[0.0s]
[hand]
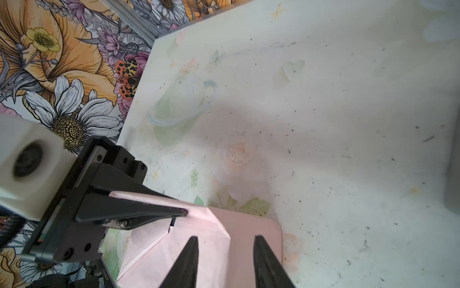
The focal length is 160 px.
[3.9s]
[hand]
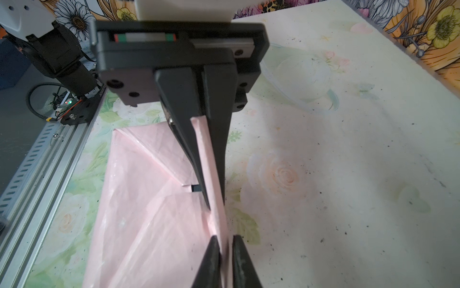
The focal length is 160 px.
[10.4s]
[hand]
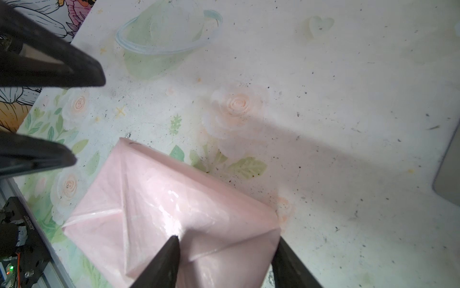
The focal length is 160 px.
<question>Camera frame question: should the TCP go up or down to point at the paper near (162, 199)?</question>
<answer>Up, in its own frame.</answer>
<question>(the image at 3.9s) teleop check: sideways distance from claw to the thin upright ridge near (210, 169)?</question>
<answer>Approximately 7 mm to the left.</answer>
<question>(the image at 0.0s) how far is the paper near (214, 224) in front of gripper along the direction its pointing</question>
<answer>31 mm or so.</answer>
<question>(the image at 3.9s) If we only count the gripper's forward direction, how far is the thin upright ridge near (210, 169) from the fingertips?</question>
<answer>About 13 mm along the axis.</answer>
